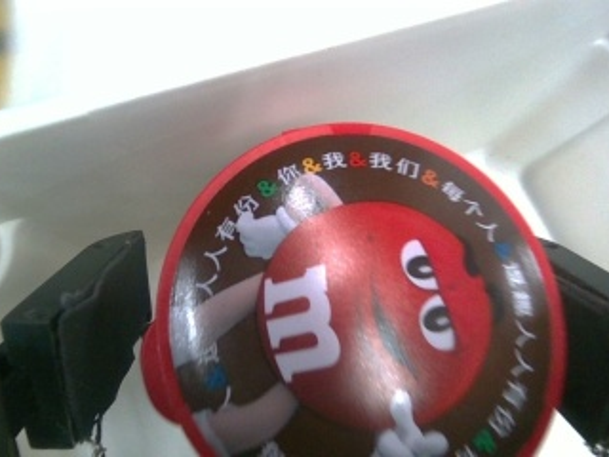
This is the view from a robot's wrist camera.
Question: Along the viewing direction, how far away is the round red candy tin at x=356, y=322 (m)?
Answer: Roughly 0.06 m.

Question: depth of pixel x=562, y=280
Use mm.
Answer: Maybe 74 mm.

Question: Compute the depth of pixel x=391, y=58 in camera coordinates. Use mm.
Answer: It's about 80 mm away.

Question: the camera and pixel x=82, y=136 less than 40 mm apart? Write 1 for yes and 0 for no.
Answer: 0

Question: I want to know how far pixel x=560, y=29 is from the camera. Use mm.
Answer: Roughly 97 mm from the viewpoint.

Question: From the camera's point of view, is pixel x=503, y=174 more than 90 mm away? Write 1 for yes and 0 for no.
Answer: 1

